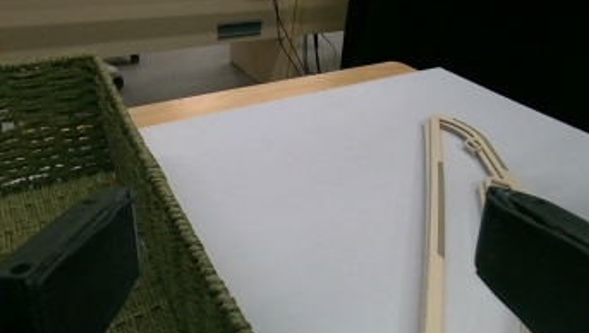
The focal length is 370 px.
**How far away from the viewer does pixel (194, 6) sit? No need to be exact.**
Approx. 1423 millimeters.

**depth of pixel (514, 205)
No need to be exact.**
Approx. 86 millimeters.

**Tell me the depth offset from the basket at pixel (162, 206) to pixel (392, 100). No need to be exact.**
Approx. 405 millimeters.

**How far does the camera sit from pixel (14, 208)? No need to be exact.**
Approx. 306 millimeters.

